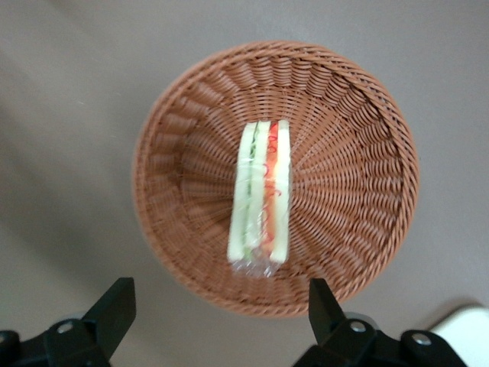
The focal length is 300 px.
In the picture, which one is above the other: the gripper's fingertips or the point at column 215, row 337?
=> the gripper's fingertips
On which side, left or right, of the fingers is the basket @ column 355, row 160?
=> right
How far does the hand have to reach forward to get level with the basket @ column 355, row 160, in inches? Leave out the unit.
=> 7.1
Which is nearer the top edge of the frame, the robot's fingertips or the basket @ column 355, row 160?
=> the basket @ column 355, row 160
